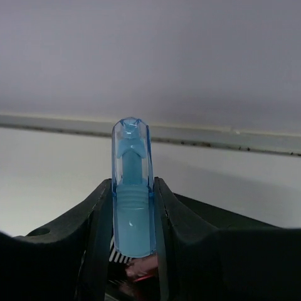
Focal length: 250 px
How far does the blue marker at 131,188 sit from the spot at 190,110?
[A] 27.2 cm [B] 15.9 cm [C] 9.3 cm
[A]
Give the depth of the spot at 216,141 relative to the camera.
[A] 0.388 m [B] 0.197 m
[A]
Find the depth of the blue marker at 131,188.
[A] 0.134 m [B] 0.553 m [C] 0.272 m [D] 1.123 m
[A]
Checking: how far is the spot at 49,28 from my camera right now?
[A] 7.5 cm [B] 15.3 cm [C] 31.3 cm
[C]
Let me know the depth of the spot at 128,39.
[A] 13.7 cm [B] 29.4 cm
[B]
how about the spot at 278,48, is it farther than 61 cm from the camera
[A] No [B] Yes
[A]
